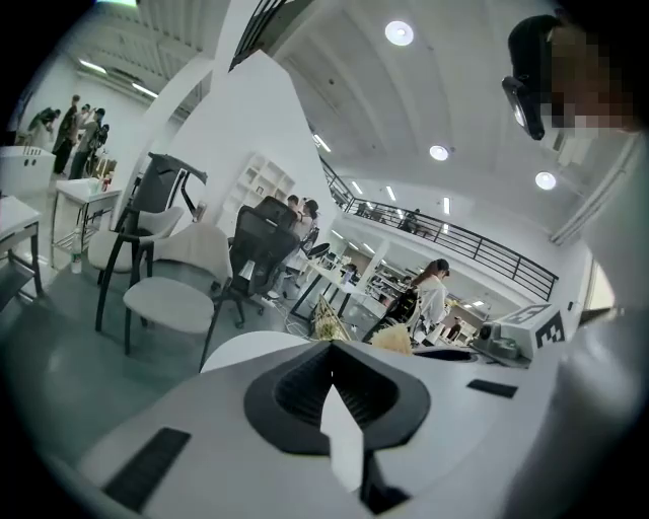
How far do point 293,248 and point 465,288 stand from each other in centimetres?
508.6

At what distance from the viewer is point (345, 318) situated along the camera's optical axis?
2.964m

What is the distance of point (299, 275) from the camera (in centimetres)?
397.6

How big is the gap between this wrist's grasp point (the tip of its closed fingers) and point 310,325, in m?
2.040

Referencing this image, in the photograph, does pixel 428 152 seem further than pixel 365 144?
No

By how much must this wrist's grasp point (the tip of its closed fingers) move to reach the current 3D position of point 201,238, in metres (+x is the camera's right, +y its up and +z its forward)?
(-0.770, 0.194, 0.670)

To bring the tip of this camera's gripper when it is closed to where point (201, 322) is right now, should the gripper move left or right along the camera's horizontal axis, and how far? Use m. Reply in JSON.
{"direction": "left", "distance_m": 0.584}

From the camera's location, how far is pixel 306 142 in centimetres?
273.4

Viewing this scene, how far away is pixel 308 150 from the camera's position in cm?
284.6

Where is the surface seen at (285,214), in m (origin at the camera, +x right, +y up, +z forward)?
(-0.303, 0.351, 1.090)

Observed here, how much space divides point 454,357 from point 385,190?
606.4 centimetres

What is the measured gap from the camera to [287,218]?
1120mm

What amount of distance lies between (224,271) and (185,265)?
4.293 feet

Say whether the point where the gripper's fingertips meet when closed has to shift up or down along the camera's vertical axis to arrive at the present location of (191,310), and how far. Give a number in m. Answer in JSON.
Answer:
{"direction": "down", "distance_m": 0.185}

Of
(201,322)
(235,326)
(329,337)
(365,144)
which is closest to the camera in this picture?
(201,322)

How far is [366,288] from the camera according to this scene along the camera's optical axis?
4.828 meters

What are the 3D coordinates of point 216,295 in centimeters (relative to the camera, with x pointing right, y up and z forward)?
(-116.5, -36.0, 140.9)

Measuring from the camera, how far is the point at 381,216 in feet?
17.307

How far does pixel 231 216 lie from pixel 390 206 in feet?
16.241

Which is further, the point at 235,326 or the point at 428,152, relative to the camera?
the point at 428,152

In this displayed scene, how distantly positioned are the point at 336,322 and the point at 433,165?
17.279 ft

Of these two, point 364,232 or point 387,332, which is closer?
point 387,332

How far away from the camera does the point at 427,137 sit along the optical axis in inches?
129.95

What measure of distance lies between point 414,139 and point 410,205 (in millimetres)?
2173

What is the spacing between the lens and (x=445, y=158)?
2.980 metres

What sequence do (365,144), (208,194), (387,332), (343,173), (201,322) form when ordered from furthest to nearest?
(343,173) > (365,144) > (208,194) > (201,322) > (387,332)

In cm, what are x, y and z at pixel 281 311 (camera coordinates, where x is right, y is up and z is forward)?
(-58.7, -65.5, 190.9)
